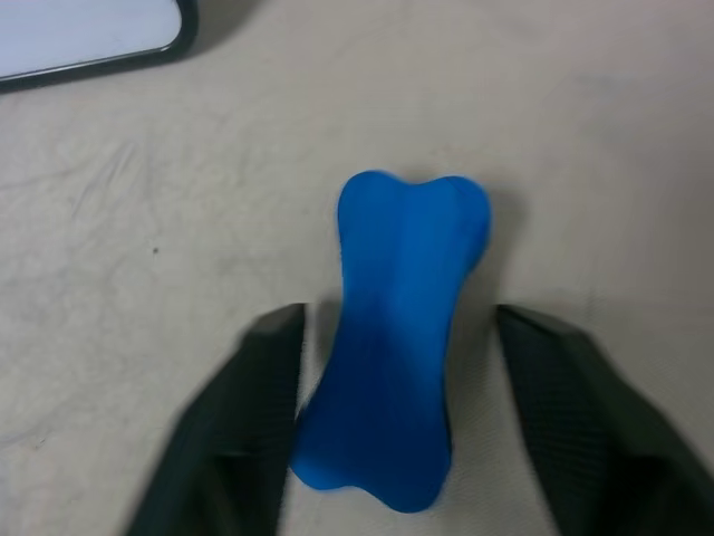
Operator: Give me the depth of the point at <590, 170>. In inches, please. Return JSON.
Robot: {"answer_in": 4.3}
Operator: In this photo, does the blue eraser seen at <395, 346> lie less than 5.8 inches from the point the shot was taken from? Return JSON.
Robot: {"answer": true}
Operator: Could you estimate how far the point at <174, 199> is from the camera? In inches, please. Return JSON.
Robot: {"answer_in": 5.0}
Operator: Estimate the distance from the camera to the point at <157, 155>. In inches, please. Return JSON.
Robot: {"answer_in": 5.1}
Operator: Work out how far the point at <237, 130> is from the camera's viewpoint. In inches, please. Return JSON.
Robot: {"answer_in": 5.1}
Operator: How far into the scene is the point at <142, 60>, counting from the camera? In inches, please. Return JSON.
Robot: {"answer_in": 5.2}
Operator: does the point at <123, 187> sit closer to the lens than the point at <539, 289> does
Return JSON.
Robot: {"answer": false}
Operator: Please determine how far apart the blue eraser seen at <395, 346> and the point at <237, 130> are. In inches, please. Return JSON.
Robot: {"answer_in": 3.1}
